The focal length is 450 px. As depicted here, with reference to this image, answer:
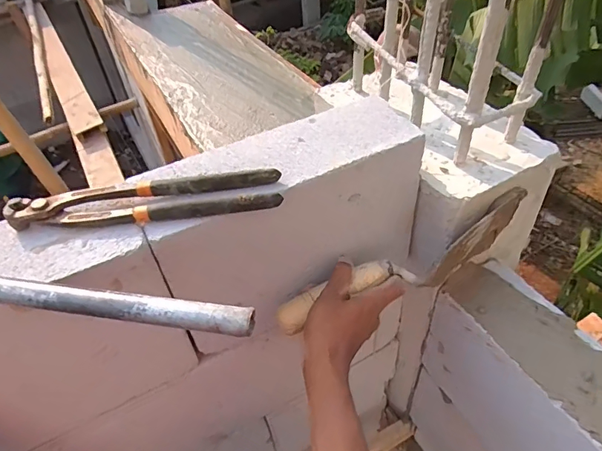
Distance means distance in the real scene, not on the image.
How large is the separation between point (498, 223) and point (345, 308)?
23.4 centimetres

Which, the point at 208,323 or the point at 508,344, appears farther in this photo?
the point at 508,344

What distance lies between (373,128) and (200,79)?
5.956 feet

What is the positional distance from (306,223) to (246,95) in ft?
5.256

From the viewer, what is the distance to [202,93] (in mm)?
1981

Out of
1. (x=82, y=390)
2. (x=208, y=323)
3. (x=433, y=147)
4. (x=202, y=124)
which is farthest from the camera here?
(x=202, y=124)

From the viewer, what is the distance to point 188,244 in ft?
1.320

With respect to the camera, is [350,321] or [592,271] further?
[592,271]

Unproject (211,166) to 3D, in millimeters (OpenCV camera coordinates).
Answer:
(-86, -57, 440)

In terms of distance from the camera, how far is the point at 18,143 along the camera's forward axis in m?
2.087

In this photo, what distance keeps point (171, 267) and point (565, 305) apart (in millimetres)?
1970

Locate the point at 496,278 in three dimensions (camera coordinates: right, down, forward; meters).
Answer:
(0.253, 0.068, 0.570)

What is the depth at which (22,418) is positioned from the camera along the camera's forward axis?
1.374ft

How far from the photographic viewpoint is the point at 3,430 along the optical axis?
41.5cm

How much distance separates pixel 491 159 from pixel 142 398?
484 mm

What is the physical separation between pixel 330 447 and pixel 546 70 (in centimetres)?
262.4

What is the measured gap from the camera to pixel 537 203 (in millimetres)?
571

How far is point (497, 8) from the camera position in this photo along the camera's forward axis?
1.311 ft

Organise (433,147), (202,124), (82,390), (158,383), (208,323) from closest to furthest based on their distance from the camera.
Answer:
(208,323) < (82,390) < (158,383) < (433,147) < (202,124)

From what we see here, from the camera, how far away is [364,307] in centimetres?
44.5

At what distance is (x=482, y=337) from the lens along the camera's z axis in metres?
0.520

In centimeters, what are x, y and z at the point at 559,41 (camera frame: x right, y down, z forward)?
(103.1, -73.6, 175.0)

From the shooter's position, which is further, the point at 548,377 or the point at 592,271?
the point at 592,271
